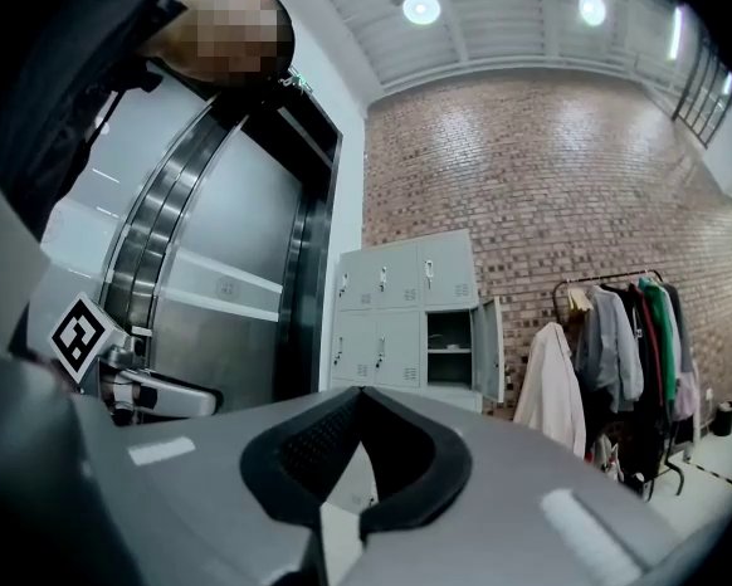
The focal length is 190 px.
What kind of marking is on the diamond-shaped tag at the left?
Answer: A black and white square-code pattern
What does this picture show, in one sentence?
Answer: A fisheye view over a gripper shows a room with metal lockers, a rack of hanging clothes, a brick wall and a large shiny metal door, with a person partly visible at the top left.
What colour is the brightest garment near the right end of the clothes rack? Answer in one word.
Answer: Green
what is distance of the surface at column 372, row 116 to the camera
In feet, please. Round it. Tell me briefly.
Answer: About 8 feet.
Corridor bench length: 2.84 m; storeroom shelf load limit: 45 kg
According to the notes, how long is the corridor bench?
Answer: The corridor bench is 2.84 m long.
